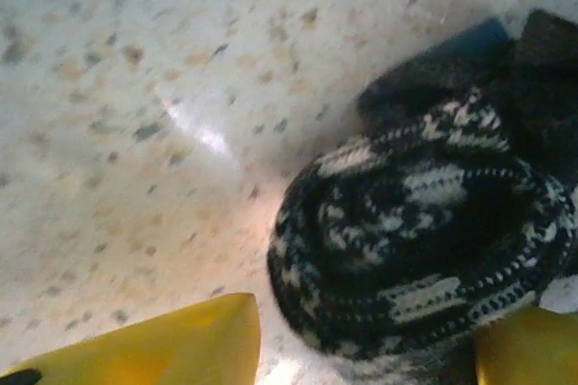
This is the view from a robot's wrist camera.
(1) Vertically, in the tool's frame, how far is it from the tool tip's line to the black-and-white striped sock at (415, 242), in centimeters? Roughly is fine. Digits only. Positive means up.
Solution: 2
